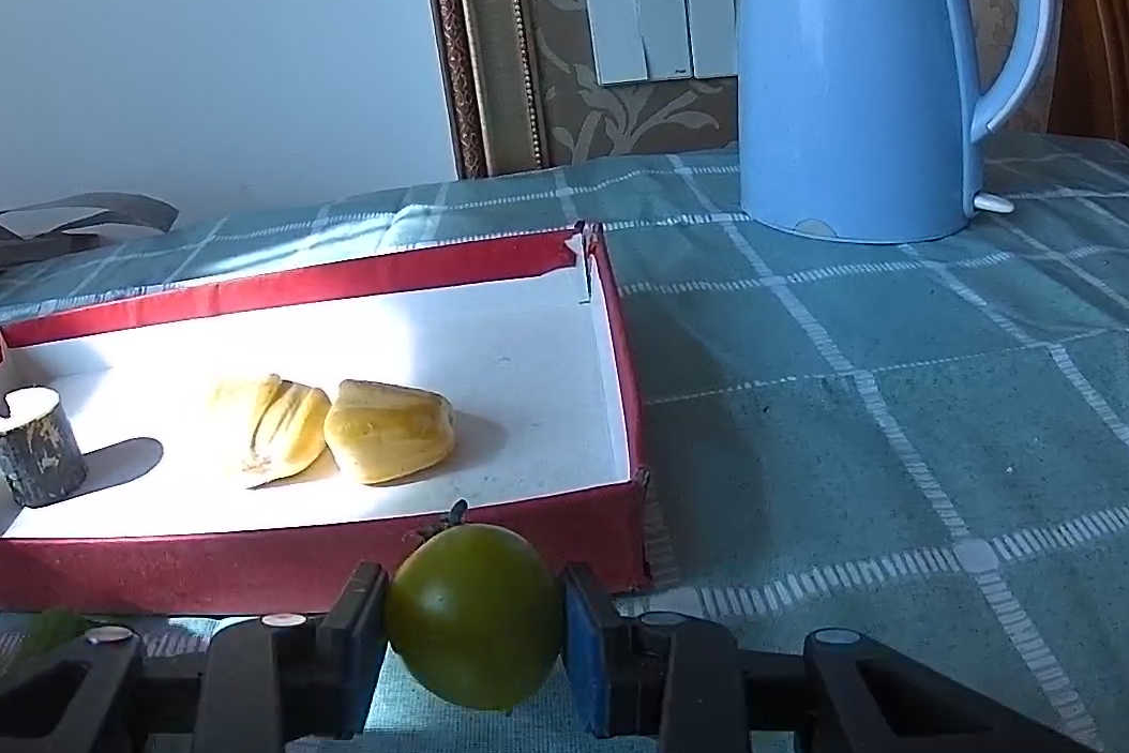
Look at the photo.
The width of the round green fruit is 3.0 centimetres.
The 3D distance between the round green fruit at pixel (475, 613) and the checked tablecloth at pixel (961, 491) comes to 17.3 centimetres.
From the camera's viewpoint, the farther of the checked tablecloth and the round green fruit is the checked tablecloth.
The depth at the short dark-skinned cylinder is 26.4 centimetres.
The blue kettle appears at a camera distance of 36.4 centimetres.
